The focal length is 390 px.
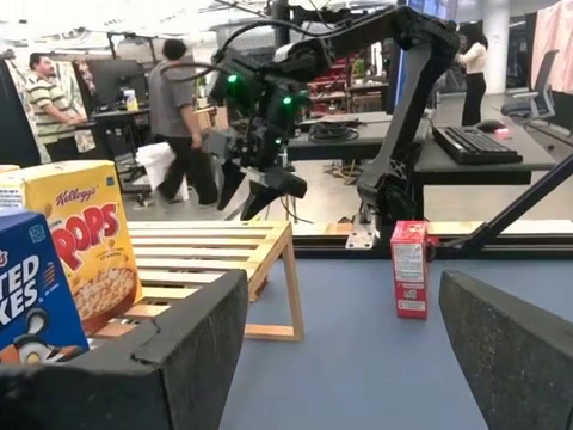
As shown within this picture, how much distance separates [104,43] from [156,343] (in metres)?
5.75

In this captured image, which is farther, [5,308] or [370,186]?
[370,186]

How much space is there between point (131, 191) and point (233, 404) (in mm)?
4290

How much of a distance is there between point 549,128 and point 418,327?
5.40 metres

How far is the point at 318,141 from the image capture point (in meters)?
1.14

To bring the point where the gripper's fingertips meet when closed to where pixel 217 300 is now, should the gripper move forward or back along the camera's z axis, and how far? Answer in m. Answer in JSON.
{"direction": "back", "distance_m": 0.024}

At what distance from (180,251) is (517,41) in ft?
19.24

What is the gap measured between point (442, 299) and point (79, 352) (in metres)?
0.18

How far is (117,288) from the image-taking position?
0.32 metres

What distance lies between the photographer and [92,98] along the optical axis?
14.015 ft

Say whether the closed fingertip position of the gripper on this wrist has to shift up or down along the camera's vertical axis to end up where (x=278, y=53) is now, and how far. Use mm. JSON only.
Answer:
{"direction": "up", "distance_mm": 241}

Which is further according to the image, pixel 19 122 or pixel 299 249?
pixel 19 122

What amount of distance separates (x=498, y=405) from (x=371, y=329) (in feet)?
1.52

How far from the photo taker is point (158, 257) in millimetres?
422

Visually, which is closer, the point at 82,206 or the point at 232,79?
the point at 82,206

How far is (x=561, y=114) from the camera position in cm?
477.5

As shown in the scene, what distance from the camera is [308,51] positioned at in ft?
1.77

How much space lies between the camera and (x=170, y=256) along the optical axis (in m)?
0.42

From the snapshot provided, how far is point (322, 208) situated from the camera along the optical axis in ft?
10.99

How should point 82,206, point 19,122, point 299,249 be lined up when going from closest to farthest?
point 82,206 < point 299,249 < point 19,122

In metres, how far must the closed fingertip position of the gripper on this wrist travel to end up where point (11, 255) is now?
0.14

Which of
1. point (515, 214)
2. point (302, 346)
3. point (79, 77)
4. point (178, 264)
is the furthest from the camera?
point (79, 77)

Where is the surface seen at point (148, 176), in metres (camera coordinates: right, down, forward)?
(-1.430, -0.404, 4.121)

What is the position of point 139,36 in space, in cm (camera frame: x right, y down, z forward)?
(-182.8, -222.1, 492.1)

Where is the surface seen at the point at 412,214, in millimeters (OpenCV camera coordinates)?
(227, -1, 685)

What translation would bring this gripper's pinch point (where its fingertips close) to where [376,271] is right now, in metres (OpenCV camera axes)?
(0.139, 0.078, 0.552)

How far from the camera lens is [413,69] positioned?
0.62m
